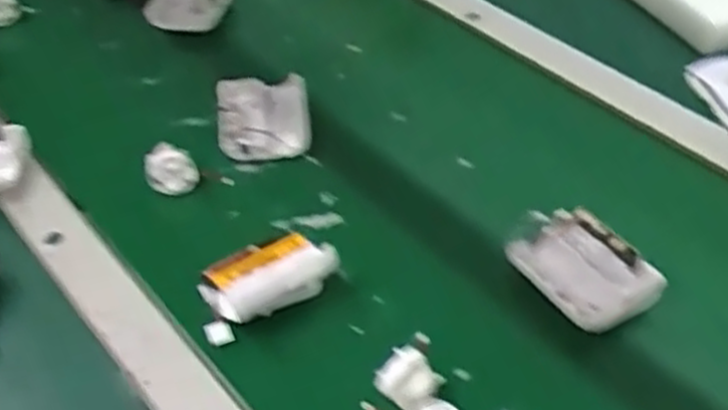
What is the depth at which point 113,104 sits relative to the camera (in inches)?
29.75

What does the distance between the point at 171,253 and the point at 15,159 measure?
145mm

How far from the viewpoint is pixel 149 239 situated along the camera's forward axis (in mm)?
658

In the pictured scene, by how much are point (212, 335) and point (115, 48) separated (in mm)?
352

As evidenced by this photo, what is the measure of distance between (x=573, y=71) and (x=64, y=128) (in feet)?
1.653

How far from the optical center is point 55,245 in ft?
1.925

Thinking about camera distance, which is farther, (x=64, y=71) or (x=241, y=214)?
(x=64, y=71)

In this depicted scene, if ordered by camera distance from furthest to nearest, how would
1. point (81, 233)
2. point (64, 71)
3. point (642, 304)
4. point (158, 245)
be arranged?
point (64, 71) > point (158, 245) > point (81, 233) > point (642, 304)

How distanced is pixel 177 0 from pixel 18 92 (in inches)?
7.09

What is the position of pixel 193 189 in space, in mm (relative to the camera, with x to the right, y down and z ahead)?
(-136, -12, 632)

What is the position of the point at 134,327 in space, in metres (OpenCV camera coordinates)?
(-0.157, 0.083, 0.539)

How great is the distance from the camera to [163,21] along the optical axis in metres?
0.753

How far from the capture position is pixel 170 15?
76.1cm

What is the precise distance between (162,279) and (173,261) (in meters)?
0.019

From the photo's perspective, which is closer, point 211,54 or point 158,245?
point 158,245

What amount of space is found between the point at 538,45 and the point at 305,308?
0.374 meters

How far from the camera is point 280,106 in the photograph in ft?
2.302

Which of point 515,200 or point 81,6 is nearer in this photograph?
point 515,200

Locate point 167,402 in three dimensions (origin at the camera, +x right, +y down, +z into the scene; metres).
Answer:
(-0.124, 0.125, 0.501)

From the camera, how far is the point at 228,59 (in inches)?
31.62

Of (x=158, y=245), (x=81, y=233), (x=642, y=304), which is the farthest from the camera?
(x=158, y=245)

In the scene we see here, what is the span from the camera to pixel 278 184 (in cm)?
64.5

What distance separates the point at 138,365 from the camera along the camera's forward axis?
515mm
